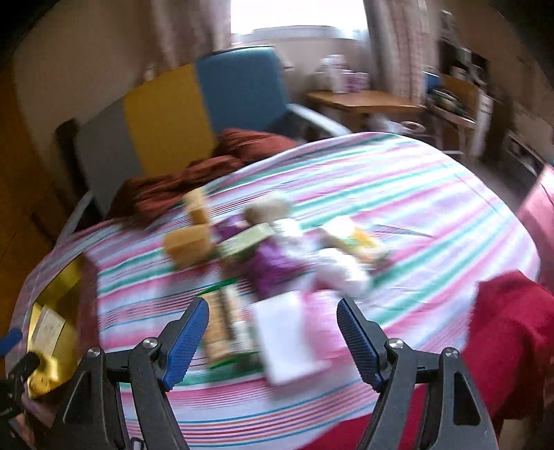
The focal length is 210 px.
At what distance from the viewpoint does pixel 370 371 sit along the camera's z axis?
6.5cm

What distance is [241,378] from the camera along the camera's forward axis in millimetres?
191

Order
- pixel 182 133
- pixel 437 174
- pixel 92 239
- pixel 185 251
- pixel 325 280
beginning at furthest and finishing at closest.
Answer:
pixel 182 133 > pixel 92 239 > pixel 437 174 > pixel 185 251 > pixel 325 280

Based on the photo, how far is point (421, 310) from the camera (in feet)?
0.66

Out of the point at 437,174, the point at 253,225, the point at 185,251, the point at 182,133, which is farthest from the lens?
the point at 182,133

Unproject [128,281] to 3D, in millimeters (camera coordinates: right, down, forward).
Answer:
(-253, 70, 310)

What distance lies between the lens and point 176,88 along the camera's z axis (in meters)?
0.70

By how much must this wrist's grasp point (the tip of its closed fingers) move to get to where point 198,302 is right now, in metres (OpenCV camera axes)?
(-0.041, -0.003, -0.020)

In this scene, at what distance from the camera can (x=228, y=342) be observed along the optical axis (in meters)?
0.20

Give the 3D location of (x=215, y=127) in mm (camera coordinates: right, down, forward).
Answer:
(-255, -512, 835)

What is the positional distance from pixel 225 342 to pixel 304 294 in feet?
0.36

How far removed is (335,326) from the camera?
17.6 cm

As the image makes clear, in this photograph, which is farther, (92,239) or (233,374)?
(92,239)

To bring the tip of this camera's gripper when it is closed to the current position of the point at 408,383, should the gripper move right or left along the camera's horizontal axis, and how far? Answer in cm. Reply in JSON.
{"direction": "right", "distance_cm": 4.4}

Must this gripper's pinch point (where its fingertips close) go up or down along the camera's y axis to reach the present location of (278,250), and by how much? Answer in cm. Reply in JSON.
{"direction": "up", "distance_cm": 2.6}

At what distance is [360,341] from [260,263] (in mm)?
185

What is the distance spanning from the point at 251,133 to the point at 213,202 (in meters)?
0.37

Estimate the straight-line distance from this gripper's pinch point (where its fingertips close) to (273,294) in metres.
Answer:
0.14

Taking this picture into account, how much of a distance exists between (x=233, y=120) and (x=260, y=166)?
548 mm

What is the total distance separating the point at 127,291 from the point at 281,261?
0.27 m

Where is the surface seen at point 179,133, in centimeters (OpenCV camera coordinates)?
(-42.0, -48.9, 80.8)

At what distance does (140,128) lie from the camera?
74.5cm

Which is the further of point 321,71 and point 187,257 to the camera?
point 321,71

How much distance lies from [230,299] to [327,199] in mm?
241

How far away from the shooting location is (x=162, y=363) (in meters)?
0.06

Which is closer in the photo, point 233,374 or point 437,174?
point 233,374

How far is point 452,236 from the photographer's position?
0.849 feet
